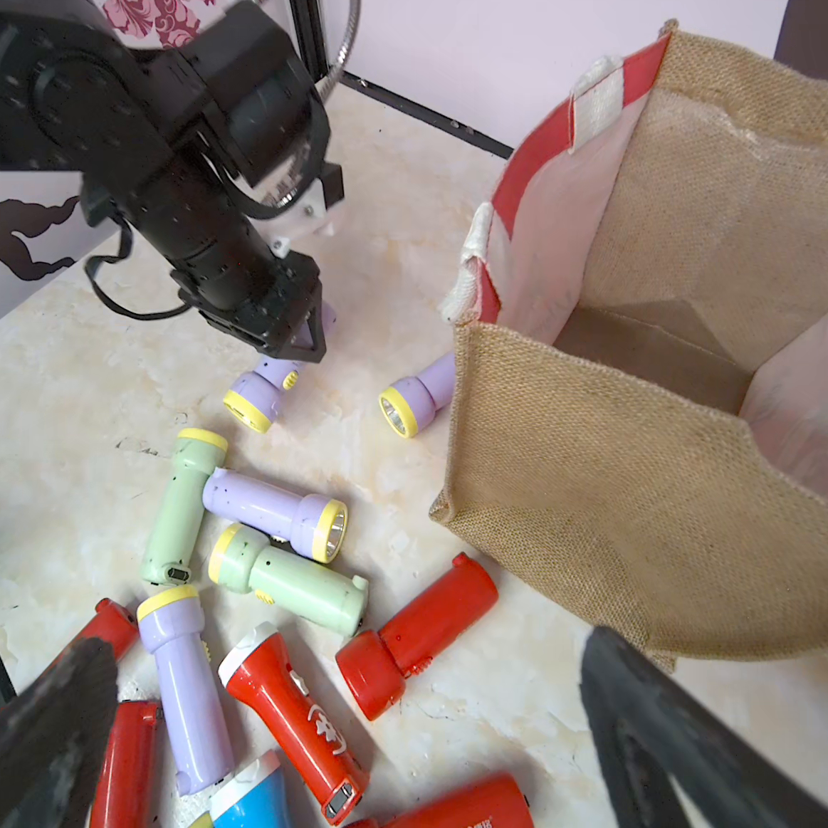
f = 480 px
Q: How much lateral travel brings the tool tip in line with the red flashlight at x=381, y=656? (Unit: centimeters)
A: Right by 2.1 centimeters.
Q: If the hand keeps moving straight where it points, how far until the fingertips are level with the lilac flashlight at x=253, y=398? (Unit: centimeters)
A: About 30.5 centimeters.
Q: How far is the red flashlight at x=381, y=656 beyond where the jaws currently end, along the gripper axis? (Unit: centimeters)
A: About 15.1 centimeters.
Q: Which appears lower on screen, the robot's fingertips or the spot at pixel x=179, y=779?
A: The spot at pixel x=179, y=779.
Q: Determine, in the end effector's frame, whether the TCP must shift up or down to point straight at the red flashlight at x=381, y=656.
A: Down.
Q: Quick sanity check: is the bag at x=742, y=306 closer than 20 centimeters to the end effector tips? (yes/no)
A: No.
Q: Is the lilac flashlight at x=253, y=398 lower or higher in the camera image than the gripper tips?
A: Higher.
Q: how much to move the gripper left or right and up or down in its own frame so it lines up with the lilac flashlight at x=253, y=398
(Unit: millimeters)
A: Left by 84 millimeters, then down by 103 millimeters.
